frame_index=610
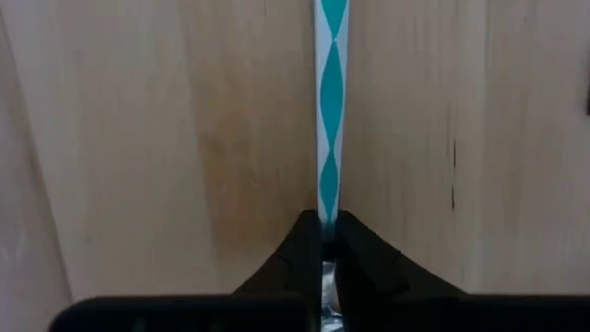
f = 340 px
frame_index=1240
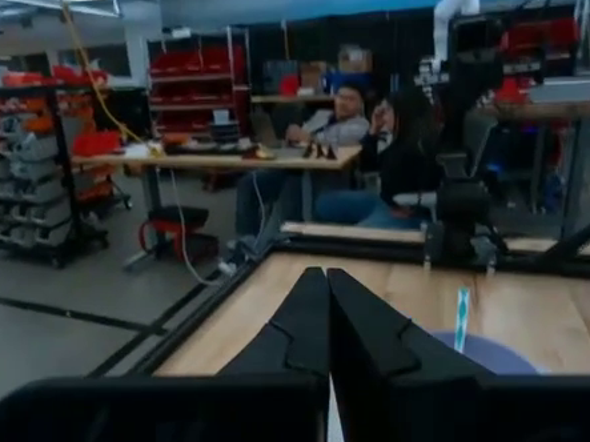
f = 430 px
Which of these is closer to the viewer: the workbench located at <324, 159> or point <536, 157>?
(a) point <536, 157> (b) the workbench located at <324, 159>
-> (b)
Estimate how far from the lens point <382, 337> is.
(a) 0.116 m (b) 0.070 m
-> (b)
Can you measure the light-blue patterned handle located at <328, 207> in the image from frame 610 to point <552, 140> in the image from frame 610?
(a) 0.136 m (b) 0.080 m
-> (b)
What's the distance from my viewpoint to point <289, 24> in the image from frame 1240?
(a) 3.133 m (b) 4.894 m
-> (b)
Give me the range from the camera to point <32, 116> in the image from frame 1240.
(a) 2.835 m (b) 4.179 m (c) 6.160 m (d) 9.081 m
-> (a)
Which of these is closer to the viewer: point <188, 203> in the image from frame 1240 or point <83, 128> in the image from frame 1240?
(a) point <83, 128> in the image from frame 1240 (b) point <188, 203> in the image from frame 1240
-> (a)
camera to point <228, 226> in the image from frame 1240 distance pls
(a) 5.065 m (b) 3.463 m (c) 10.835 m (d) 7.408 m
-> (b)
